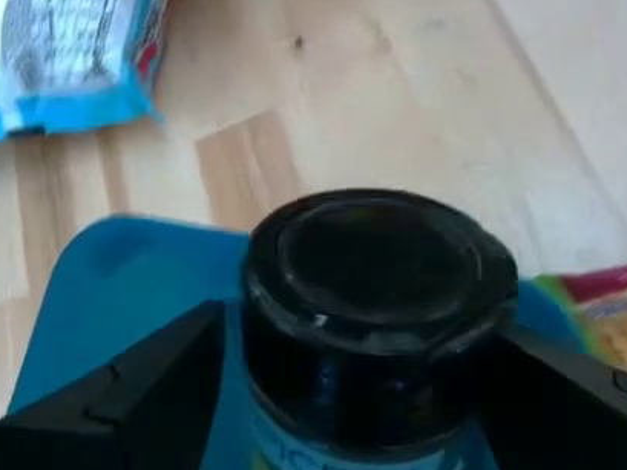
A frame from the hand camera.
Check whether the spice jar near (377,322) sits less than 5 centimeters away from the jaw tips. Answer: yep
